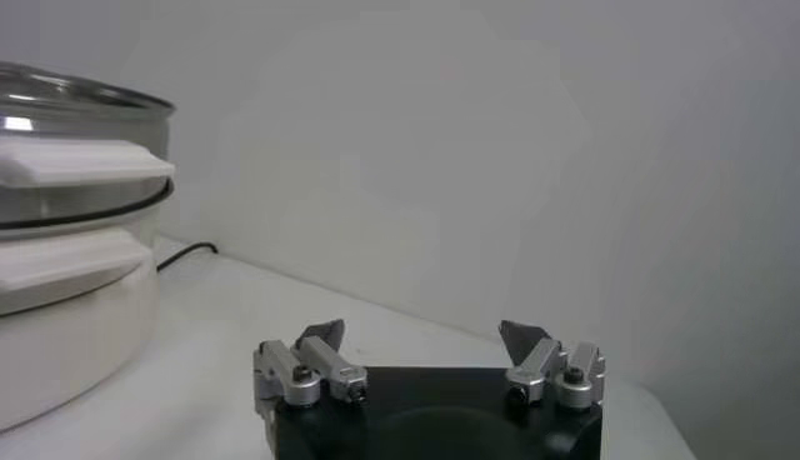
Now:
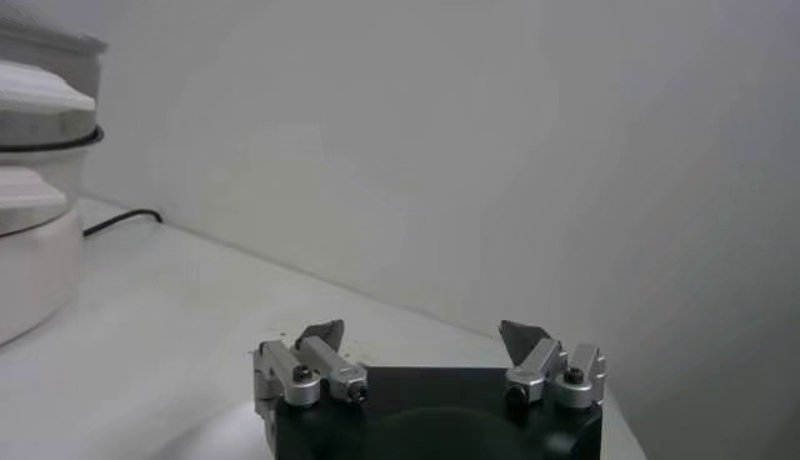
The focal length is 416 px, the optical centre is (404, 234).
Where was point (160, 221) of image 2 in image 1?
[216, 252]
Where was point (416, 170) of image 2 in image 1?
[454, 193]
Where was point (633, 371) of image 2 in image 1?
[685, 384]
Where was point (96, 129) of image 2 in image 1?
[168, 181]
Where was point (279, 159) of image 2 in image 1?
[322, 189]
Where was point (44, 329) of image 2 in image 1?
[130, 364]
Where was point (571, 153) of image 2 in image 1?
[609, 168]
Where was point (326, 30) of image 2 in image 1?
[362, 66]
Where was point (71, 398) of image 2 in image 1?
[161, 429]
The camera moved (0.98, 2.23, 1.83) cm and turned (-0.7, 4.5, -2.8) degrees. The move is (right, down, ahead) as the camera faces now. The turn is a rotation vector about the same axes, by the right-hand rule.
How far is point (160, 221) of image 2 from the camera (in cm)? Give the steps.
Same point in image 1: (216, 252)
Lens distortion: small
With the camera's turn undone = (216, 252) rotated by (0.7, -4.5, 2.8) degrees = (175, 237)
Parallax in y = 237 - 221 = 16 px
Pixels from centre = 237 - 234 = 3 px
Depth = (focal length * move down - pixels from centre * move ahead) / parallax = (416 * 2.23 - 3 * 1.83) / 16 = (927.68 - 5.49) / 16 = 922.19 / 16 = 57.6 cm
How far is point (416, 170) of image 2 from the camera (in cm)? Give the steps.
Same point in image 1: (454, 193)
Lens distortion: small
With the camera's turn undone = (454, 193) rotated by (0.7, -4.5, 2.8) degrees = (423, 190)
Parallax in y = 190 - 170 = 20 px
Pixels from centre = 190 - 234 = -44 px
Depth = (focal length * move down - pixels from centre * move ahead) / parallax = (416 * 2.23 - (-44) * 1.83) / 20 = (927.68 - (-80.52)) / 20 = 1008.2 / 20 = 50.4 cm
